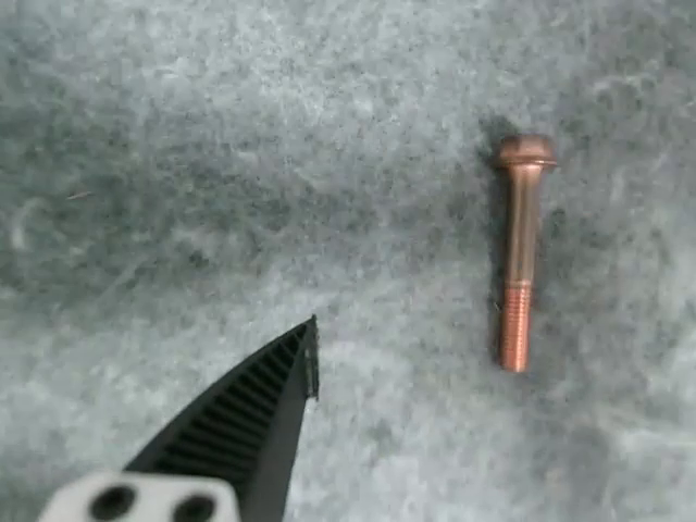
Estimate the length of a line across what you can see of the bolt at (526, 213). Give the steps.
Physical span ≈ 7.0 cm
Edges: (526, 135), (528, 356)
Span in pixels = √((528 - 526)² + (356 - 135)²) = 221 px
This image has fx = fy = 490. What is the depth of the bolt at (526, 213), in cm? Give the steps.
Depth = focal length × physical span / span in pixels = 490 × 7.0 / 221 = 15.5 cm
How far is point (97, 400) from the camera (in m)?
0.13
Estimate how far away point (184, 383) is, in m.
0.14
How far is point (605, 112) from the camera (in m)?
0.17
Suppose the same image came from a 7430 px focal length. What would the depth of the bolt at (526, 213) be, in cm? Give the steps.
Depth = focal length × physical span / span in pixels = 7430 × 7.0 / 221 = 235.3 cm
